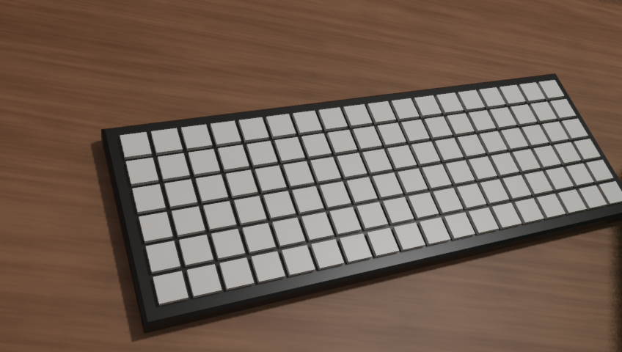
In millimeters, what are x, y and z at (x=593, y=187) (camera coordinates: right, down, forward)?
(204, 8, 486)

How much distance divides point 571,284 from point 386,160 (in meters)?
0.152

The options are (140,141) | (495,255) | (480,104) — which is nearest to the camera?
(140,141)

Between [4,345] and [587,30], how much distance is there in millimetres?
530

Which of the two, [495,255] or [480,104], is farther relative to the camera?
[480,104]

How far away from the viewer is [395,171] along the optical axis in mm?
453

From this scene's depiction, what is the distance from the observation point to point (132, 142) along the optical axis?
1.346ft

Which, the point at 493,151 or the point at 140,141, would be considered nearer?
the point at 140,141

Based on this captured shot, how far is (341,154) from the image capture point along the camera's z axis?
0.449m

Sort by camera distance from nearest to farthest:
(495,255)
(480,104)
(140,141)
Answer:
(140,141), (495,255), (480,104)

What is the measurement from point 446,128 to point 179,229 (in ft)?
0.676

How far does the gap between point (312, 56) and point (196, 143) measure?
5.23 inches

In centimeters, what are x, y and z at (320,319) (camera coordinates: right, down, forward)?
(0.6, 8.5, 40.0)

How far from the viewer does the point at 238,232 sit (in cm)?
39.7

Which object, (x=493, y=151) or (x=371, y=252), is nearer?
(x=371, y=252)

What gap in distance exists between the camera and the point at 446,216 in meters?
0.440

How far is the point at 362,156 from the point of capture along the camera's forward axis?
45.1 centimetres

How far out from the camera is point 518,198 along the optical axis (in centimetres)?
46.6

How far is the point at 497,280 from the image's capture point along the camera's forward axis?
0.445 meters

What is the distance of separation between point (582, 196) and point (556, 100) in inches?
3.37

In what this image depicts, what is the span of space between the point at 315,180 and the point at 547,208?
0.165 m

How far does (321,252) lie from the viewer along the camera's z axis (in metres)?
0.404

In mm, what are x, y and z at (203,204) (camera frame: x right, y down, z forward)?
(-65, 17, 404)
